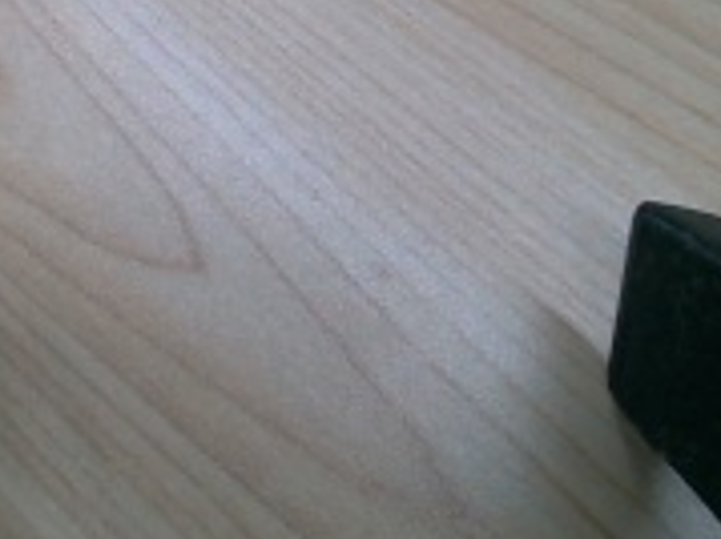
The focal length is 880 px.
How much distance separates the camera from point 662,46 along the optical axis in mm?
141

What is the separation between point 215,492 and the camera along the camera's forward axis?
10.1 cm

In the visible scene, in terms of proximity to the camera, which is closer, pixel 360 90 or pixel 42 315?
pixel 42 315

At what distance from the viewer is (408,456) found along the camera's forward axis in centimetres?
10.8

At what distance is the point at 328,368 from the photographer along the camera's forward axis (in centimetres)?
11.0

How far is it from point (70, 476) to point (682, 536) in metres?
0.070

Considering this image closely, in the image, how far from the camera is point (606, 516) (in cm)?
11.0

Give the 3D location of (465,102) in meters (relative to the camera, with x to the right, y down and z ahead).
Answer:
(0.015, -0.024, 0.130)

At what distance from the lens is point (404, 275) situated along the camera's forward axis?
0.384 ft

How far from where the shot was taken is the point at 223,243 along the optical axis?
0.114m

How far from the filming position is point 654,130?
0.441 feet

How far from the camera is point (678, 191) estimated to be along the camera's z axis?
131 millimetres

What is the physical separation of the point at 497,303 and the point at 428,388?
1.5 centimetres

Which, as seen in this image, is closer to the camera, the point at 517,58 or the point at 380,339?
the point at 380,339

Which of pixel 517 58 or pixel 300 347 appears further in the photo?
pixel 517 58

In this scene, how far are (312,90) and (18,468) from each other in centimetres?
6.5

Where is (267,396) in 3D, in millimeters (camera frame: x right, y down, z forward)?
(-12, 15, 107)

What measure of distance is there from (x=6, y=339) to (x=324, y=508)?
0.043 metres

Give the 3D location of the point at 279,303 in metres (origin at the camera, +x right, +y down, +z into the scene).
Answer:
(-0.011, 0.004, 0.112)

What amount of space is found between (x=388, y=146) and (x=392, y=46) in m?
0.018
